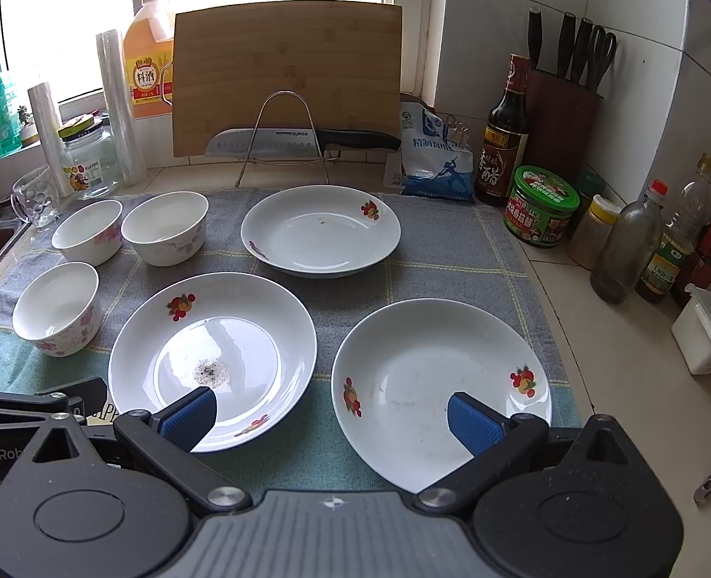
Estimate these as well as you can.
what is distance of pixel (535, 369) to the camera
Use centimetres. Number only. 27.6
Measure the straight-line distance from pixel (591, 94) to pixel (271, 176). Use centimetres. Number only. 52.3
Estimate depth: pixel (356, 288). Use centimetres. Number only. 37.6
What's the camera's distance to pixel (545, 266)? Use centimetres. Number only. 43.6
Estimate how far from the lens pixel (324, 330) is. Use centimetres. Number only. 33.3
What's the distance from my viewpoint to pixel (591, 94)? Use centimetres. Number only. 38.8
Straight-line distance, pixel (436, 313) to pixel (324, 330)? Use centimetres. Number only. 10.5
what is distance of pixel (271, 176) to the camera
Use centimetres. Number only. 55.4
